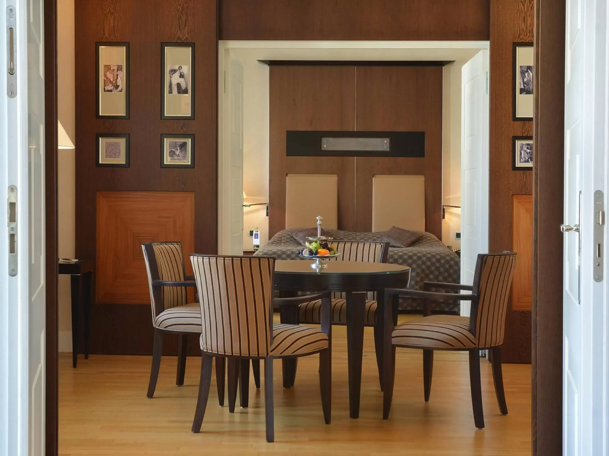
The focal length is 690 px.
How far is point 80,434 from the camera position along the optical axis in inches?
130

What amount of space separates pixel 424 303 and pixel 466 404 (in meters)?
0.63

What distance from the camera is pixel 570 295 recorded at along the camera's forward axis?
209cm

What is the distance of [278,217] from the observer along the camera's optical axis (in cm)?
826

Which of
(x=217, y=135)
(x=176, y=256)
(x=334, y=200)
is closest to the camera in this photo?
(x=176, y=256)

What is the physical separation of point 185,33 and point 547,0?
3.33 m

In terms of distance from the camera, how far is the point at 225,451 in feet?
10.2

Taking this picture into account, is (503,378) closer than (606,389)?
No

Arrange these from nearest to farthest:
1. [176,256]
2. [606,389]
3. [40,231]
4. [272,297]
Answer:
[606,389] < [40,231] < [272,297] < [176,256]

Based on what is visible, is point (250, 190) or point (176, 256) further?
point (250, 190)

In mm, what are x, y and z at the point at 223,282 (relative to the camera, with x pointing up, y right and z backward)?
(-244, -364, -3088)

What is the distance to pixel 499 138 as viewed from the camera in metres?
4.97

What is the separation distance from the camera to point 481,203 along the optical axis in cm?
513

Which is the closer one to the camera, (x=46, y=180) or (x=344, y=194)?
(x=46, y=180)

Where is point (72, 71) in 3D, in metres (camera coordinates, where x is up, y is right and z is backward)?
(1.15, -1.70, -5.07)

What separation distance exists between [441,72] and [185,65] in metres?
4.04

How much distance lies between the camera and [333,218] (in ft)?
26.6

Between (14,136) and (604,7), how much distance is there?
64.2 inches

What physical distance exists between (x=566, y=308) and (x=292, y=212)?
19.9 ft

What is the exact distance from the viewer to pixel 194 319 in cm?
383

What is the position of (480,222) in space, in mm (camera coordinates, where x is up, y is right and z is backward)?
(40, 1324, -5166)

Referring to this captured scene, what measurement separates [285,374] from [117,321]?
64.1 inches

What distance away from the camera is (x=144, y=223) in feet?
16.9
